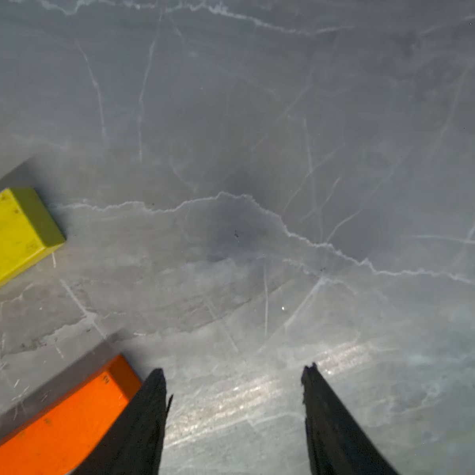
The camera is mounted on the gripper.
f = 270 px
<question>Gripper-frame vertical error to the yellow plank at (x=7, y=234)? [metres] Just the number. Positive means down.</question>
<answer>-0.034</answer>
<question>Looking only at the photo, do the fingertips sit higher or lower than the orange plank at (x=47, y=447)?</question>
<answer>higher</answer>
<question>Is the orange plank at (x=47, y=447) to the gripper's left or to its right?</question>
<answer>left</answer>
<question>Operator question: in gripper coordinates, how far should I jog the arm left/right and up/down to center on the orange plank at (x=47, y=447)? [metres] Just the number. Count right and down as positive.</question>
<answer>[-0.093, 0.059]</answer>
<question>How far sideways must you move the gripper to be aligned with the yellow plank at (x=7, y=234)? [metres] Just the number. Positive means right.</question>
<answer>-0.102</answer>
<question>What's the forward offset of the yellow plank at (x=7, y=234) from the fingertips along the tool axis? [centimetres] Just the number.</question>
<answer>4.1</answer>
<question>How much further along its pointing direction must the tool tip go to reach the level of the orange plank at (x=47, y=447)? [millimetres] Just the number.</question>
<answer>10</answer>
